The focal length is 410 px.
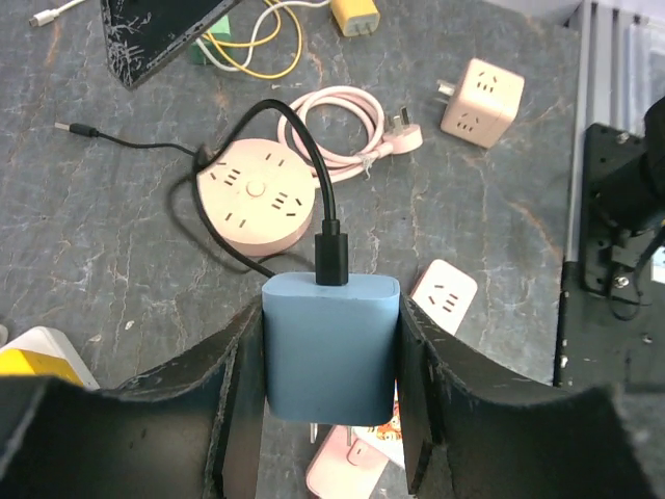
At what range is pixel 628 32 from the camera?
0.518 m

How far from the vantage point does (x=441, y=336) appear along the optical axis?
0.100 metres

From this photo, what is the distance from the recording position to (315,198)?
0.380 metres

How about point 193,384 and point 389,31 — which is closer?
point 193,384

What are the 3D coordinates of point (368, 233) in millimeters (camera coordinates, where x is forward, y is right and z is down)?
(375, 27, -16)

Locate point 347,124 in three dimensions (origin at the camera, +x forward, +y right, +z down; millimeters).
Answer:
(413, 9, -128)

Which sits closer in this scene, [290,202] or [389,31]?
[290,202]

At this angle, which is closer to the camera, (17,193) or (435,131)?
(17,193)

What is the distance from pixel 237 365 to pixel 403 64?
1.445 feet

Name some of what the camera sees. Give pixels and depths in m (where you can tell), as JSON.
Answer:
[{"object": "plug", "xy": [330, 348], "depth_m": 0.119}, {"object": "long pink power strip", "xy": [343, 469], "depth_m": 0.280}, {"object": "black cable", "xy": [313, 156]}]

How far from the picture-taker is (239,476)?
9.1 centimetres

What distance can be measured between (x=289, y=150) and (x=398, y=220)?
119 millimetres

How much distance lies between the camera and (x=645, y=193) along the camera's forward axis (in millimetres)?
352

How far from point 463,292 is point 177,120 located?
1.012 feet

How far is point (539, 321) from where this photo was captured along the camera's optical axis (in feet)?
1.205

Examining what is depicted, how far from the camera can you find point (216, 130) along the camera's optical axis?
390mm

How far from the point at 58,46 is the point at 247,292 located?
1.041ft

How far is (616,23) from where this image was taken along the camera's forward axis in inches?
20.63
